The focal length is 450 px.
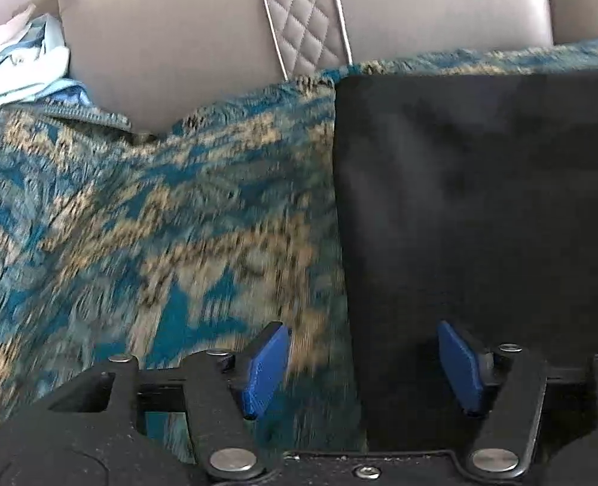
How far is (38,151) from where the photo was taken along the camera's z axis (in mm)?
447

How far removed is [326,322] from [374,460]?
129mm

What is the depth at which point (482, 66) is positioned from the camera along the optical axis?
1.302ft

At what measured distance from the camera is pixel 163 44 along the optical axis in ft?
1.71

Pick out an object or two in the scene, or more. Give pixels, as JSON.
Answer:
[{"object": "black pants", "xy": [579, 193]}]

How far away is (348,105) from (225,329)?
14.5cm

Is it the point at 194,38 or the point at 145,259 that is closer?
the point at 145,259

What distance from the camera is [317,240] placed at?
23.5 centimetres

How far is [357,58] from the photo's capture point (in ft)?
1.66

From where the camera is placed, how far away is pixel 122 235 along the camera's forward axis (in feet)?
1.06

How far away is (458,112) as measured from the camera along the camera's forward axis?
22.8cm

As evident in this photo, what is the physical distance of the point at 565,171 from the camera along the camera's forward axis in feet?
0.58

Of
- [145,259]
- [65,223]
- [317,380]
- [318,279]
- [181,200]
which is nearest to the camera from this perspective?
[317,380]

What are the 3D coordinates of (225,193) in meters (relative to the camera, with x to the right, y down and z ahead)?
(-0.053, -0.035, 0.316)

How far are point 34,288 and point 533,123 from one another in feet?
1.24

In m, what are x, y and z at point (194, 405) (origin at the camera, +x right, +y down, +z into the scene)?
(-0.021, 0.031, 0.081)

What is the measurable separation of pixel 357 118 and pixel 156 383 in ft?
0.62

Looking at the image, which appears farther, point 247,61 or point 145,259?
point 247,61
